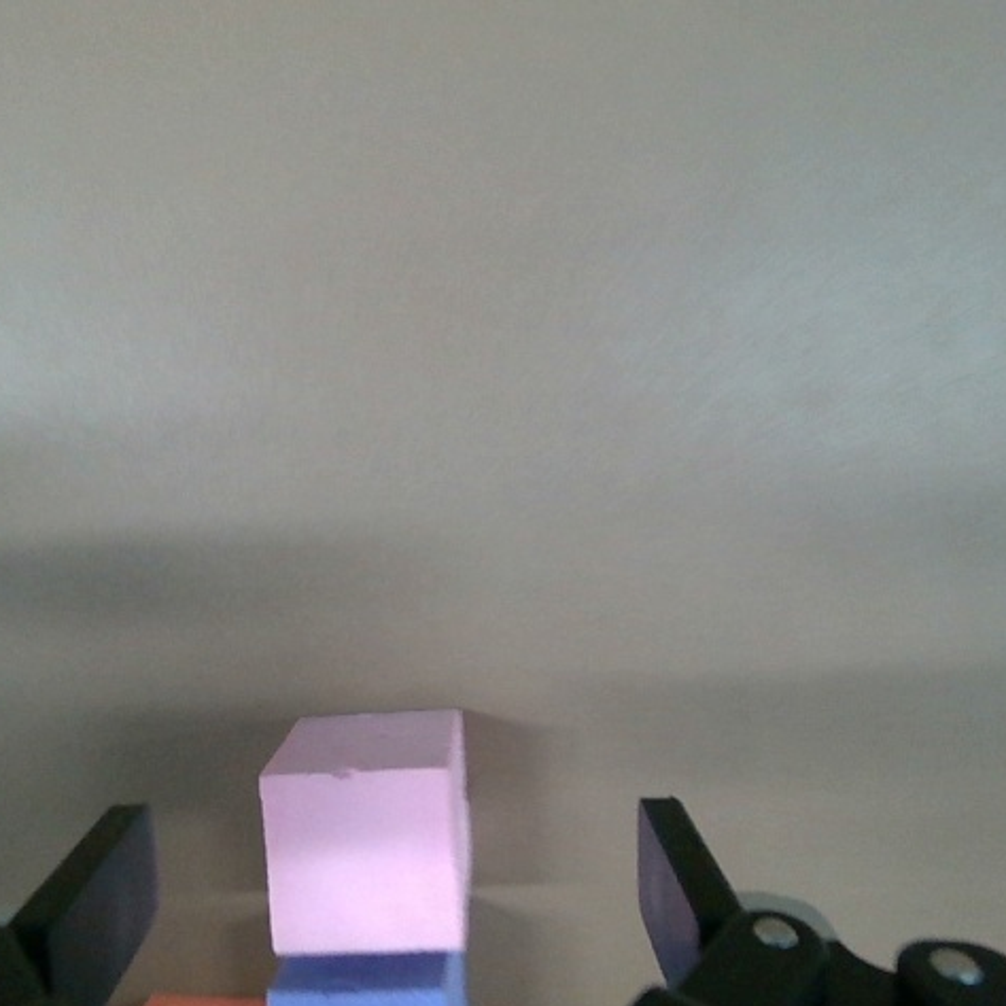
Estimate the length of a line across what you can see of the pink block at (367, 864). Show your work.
Physical size ≈ 7.9 cm
Edges: (359, 717), (373, 952)
Size in the image = √((373 - 359)² + (952 - 717)²) = 235 px
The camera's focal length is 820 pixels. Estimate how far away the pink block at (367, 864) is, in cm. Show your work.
Distance = focal length × physical size / size in the image = 820 × 7.9 / 235 = 27.6 cm
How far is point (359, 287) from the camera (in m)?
0.304
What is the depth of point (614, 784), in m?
0.312
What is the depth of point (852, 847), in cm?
30.8
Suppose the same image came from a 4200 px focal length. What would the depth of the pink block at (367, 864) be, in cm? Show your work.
Distance = focal length × physical size / size in the image = 4200 × 7.9 / 235 = 141.2 cm
